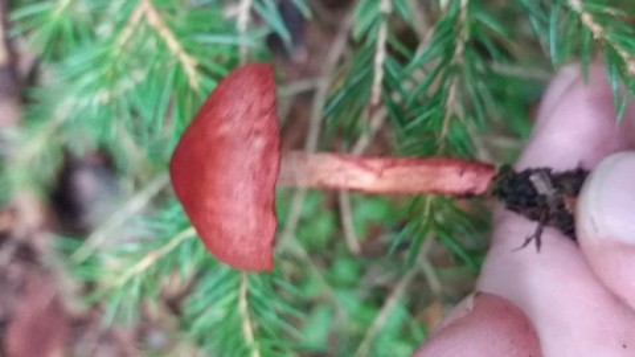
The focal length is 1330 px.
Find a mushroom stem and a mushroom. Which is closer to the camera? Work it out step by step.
Mushroom stem: pixel (384, 175), depth ~ 24.1 cm
Mushroom: pixel (254, 167), depth ~ 21.8 cm
Depths: 21.8 < 24.1
Closer: mushroom
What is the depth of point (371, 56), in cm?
26.4
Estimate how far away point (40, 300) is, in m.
0.31
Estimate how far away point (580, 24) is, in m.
0.23
